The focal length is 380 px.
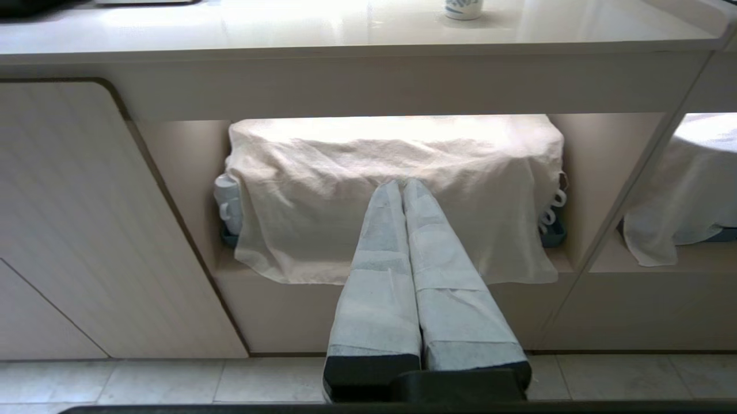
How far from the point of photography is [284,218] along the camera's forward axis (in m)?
0.815

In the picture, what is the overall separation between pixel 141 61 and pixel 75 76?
10.4 cm

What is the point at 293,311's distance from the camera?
0.921 meters

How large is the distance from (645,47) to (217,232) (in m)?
0.828

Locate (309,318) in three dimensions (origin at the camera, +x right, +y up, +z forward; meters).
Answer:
(-0.152, -0.270, 0.943)

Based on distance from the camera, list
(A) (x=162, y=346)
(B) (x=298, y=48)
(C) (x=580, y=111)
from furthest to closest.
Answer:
(A) (x=162, y=346) > (C) (x=580, y=111) > (B) (x=298, y=48)

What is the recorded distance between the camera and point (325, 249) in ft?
2.752

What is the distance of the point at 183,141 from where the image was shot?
702mm

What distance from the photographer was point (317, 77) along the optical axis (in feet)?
1.658

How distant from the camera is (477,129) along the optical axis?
0.830 metres

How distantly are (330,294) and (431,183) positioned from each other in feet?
1.114

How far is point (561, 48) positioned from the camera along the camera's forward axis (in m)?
0.476

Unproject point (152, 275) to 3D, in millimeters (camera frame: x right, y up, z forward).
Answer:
(-462, -136, 794)

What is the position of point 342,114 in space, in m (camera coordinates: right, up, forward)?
(-0.040, 0.141, 0.547)

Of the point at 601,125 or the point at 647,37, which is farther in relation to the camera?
the point at 601,125

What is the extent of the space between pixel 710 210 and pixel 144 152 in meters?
1.099

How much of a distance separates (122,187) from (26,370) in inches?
35.83

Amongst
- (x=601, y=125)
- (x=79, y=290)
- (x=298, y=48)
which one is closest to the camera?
(x=298, y=48)

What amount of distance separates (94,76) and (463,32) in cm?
50.4

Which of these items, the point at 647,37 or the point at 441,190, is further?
the point at 441,190

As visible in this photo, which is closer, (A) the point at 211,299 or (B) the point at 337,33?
(B) the point at 337,33

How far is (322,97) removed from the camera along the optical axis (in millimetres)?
527

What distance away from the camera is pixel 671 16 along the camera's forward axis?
21.05 inches
